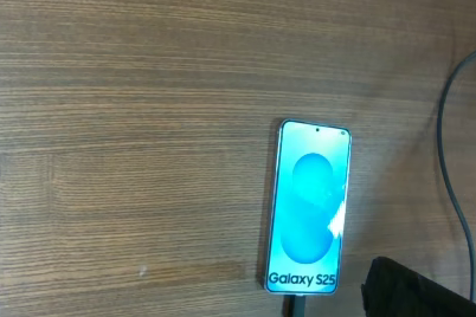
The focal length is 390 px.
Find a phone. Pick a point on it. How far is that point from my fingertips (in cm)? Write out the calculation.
Where the fingertips would meet: pixel (178, 278), depth ≈ 9.5 cm
Phone: pixel (312, 175), depth ≈ 33.0 cm
Ahead = object depth - fingertip depth = 33.0 - 9.5 = 23.5 cm
Right of the fingertips ≈ 11.3 cm
Down from the fingertips ≈ -0.6 cm
Straight-line distance = √(ahead² + right² + down²) = √(23.5² + 11.3² + (-0.6)²) = 26.1 cm
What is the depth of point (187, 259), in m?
0.307
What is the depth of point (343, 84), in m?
0.352
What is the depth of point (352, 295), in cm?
34.8
